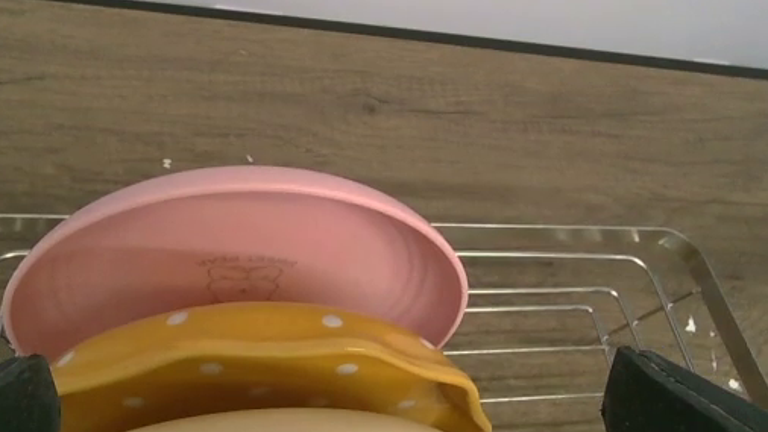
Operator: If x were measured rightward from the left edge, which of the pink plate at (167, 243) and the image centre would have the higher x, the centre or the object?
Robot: The centre.
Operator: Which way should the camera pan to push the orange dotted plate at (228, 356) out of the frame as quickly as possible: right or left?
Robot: Right.
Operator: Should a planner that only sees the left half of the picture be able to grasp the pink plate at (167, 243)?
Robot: Yes.
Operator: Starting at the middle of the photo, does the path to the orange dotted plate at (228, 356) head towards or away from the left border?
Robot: Towards.
